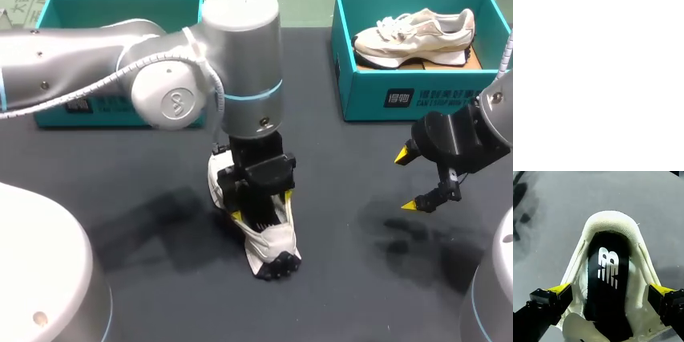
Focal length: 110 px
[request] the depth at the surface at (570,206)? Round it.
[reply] 8 inches
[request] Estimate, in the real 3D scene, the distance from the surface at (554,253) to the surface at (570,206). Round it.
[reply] 4 inches
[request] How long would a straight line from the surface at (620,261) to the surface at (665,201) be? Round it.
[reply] 7 inches
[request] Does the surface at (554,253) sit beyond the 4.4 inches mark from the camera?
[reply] yes
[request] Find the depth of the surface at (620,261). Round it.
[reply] 5 inches
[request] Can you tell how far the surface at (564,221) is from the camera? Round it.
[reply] 8 inches
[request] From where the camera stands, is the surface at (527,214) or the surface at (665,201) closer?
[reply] the surface at (665,201)
